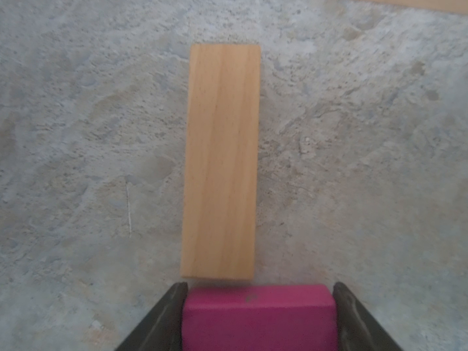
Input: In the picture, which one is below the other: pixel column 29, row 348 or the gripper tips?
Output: pixel column 29, row 348
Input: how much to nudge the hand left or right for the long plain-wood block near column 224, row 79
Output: left by 1.4 cm
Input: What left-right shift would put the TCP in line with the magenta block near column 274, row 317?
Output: right by 0.6 cm
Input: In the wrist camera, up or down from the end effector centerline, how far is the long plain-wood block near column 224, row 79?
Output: up by 7.7 cm
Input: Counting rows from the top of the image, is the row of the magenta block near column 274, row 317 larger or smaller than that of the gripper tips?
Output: larger
